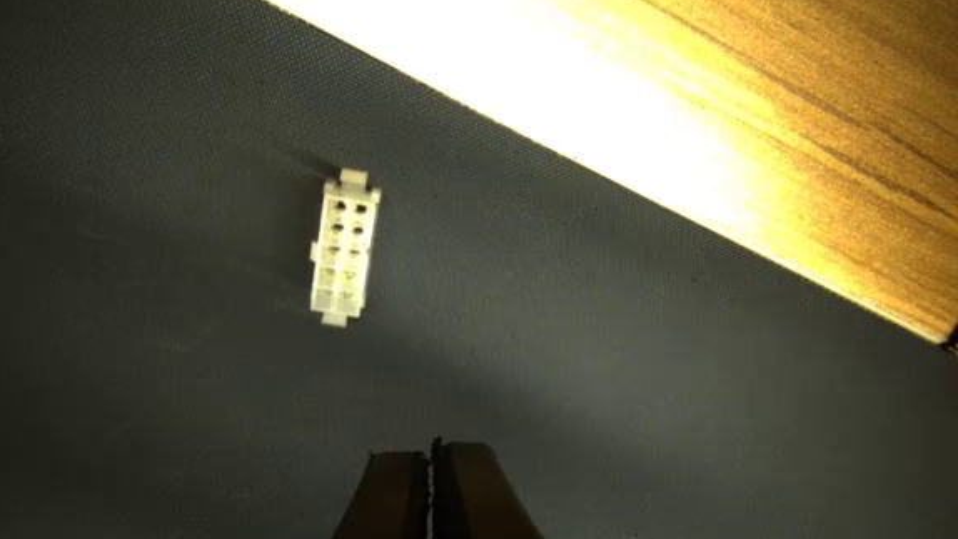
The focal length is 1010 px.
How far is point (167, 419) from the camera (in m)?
0.21
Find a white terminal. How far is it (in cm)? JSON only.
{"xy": [341, 256], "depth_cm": 19.8}
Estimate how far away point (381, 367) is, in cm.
20.7
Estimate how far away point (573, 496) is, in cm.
22.5
